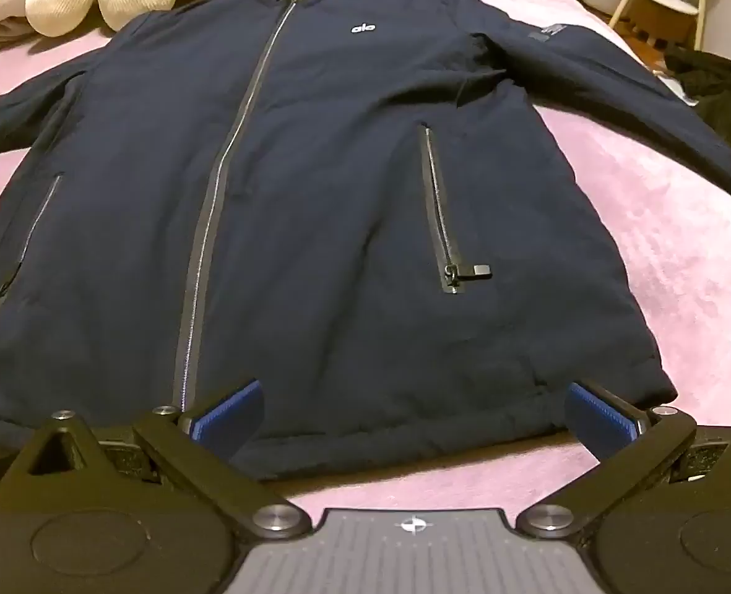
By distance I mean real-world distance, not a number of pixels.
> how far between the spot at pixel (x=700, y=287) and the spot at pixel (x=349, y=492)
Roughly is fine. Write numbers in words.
Three hundred twenty-nine millimetres.
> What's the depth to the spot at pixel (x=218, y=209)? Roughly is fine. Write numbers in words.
Three hundred forty-three millimetres.
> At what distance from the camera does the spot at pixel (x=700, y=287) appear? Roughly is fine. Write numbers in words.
Three hundred twenty-two millimetres.
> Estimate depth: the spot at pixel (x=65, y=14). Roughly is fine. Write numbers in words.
Five hundred sixty-eight millimetres.
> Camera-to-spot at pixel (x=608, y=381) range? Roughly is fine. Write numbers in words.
Two hundred sixty millimetres.
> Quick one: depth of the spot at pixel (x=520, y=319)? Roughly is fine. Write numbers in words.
Two hundred eighty-eight millimetres.
